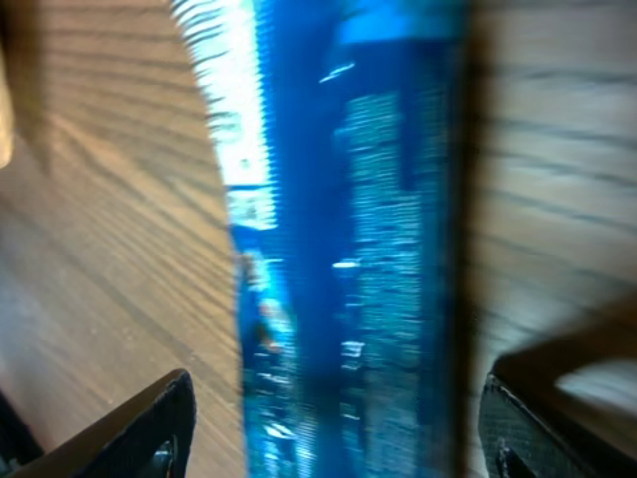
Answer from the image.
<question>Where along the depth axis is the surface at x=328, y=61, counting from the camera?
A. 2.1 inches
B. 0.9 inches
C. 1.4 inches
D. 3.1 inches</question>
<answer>D</answer>
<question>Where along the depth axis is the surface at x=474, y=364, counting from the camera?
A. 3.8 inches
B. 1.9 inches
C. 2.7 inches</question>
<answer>A</answer>
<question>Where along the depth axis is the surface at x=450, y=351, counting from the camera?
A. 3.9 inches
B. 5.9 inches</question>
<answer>A</answer>
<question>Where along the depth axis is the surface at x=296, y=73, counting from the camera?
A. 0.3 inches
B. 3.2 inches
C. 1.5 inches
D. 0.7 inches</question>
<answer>B</answer>
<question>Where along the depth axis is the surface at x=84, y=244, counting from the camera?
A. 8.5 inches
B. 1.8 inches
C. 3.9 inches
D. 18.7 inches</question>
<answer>A</answer>
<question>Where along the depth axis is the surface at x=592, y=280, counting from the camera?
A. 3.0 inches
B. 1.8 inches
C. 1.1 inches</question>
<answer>A</answer>
